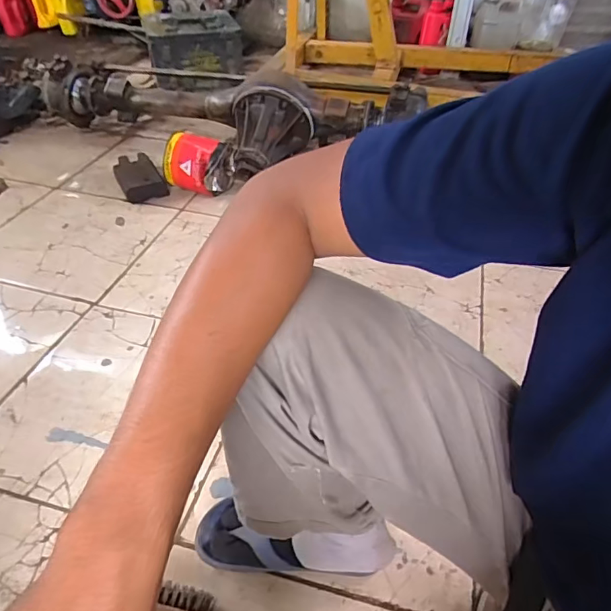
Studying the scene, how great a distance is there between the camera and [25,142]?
5.503 ft

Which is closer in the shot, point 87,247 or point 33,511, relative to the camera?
point 33,511

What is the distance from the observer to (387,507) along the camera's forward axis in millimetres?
401

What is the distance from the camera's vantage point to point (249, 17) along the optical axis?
8.038ft

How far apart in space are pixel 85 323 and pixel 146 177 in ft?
1.90

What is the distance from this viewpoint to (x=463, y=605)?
0.61 meters

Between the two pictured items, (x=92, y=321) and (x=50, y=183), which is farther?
(x=50, y=183)

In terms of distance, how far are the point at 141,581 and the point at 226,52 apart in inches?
84.22

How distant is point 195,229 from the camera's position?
1.29 m

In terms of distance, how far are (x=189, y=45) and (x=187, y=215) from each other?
102.4cm

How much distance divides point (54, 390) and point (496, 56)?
1.98m

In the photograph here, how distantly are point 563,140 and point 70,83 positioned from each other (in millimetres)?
1770

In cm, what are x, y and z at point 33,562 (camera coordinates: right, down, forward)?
(-37.0, 35.1, 66.6)

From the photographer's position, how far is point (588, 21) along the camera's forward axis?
6.350 ft

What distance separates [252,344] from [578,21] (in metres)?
2.37

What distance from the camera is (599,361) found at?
0.848ft

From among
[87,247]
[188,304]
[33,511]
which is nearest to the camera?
[188,304]

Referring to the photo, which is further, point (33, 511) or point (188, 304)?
point (33, 511)

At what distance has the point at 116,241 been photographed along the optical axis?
1244mm

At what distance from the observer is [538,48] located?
6.348 feet

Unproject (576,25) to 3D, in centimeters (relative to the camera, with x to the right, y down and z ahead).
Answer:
(112.8, -116.7, 196.1)

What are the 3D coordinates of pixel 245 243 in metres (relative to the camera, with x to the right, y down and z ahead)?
(-0.036, -0.037, 0.288)

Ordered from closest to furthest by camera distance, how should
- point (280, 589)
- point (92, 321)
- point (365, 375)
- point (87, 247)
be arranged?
point (365, 375) → point (280, 589) → point (92, 321) → point (87, 247)
